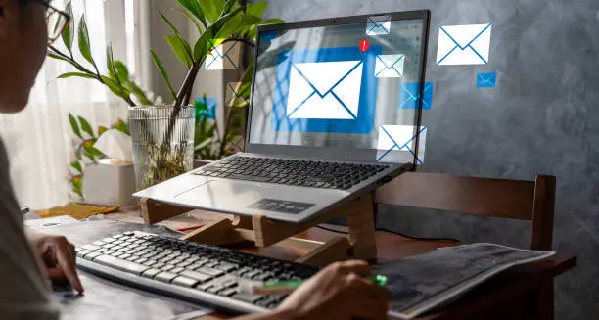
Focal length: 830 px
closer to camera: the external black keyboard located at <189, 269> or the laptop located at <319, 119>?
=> the external black keyboard
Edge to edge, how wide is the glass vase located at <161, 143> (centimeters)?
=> 13.5 centimeters
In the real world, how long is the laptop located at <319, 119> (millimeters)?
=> 419 millimeters
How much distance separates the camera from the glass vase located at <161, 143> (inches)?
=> 55.9 inches
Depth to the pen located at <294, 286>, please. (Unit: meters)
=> 0.871 meters
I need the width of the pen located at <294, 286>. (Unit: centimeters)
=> 0.9 centimeters
